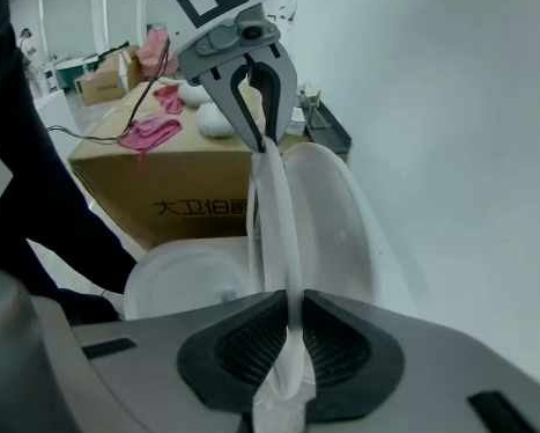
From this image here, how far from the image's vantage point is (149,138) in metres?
0.39

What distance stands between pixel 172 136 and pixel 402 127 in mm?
557

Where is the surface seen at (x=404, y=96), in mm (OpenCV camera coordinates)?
(275, -250, 249)

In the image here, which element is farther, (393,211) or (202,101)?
(202,101)

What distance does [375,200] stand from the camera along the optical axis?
0.38m

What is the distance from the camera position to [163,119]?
444 mm

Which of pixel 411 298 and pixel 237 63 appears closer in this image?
pixel 237 63

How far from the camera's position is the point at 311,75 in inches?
26.46

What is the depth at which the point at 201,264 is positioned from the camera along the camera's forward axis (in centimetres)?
50.4

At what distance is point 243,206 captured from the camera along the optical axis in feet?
1.92

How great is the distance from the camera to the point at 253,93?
648 millimetres

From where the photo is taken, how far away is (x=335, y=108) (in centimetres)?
51.7

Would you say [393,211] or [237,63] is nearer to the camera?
[237,63]

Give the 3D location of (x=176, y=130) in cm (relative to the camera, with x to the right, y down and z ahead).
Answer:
(-26.4, -22.9, 42.7)

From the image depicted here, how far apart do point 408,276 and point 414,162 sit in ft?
0.77

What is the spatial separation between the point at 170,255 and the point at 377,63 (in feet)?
2.58

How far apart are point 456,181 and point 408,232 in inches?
5.47
